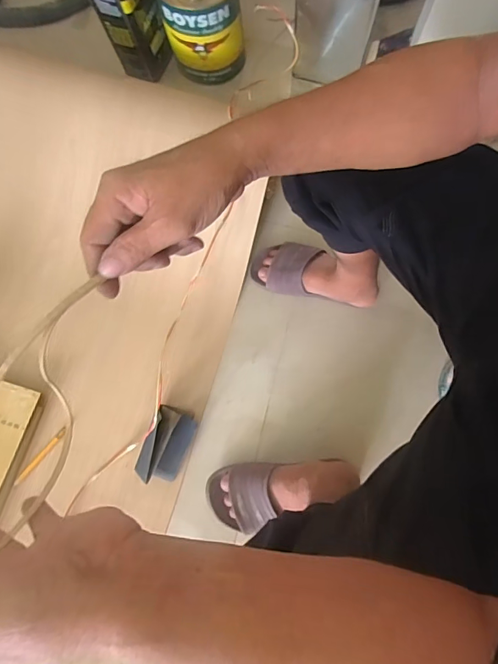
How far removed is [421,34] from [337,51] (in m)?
0.205

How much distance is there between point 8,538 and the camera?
1.067 feet

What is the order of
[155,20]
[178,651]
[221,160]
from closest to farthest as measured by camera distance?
[178,651] < [221,160] < [155,20]

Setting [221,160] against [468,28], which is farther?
[468,28]

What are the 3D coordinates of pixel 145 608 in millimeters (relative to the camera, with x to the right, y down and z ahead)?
(-47, 128, 233)

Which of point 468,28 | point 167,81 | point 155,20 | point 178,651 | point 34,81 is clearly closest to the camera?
point 178,651

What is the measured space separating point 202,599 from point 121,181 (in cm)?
24.2

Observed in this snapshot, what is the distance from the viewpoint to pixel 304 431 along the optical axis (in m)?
0.797

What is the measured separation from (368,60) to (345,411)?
777 millimetres

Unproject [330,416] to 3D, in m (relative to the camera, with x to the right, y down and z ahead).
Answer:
(0.158, 0.145, 0.801)

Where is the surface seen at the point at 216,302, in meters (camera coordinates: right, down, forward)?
(-0.055, -0.067, 0.803)

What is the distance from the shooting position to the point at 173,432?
30.66 inches

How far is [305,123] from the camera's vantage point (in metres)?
0.270

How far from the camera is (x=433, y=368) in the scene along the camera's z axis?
2.568 feet

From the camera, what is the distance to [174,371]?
0.800 metres

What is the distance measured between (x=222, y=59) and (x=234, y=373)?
66.7 centimetres

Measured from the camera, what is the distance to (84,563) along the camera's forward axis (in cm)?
24.0

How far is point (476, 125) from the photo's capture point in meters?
0.291

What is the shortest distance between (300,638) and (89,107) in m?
0.817

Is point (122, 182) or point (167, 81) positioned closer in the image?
point (122, 182)

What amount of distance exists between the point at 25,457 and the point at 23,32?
0.990 metres

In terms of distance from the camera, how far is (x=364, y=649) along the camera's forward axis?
0.802ft

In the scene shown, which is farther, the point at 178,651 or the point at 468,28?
the point at 468,28
